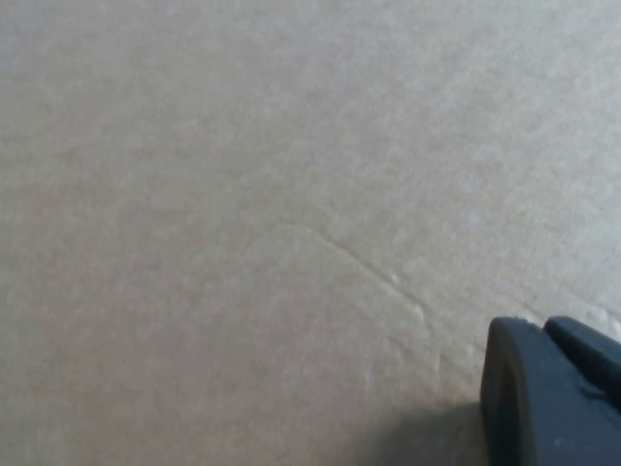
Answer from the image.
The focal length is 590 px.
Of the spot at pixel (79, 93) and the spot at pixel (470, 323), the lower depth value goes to the spot at pixel (470, 323).
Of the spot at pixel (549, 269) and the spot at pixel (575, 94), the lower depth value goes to the spot at pixel (549, 269).
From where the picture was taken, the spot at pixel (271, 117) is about 18.9 cm away.
